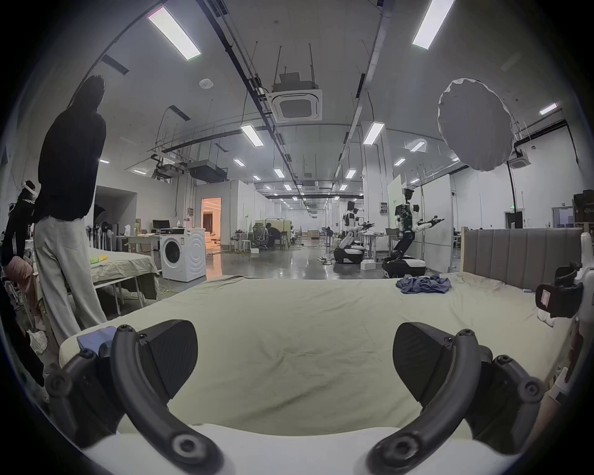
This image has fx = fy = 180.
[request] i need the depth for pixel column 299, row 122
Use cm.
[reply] 617.9 cm
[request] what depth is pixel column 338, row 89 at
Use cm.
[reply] 416.1 cm
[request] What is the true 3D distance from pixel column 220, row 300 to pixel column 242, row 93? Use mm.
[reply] 6122 mm
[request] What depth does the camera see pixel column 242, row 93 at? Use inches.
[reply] 163.6 in
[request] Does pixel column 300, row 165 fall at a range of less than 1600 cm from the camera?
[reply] Yes
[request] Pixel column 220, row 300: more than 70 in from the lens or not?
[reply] No
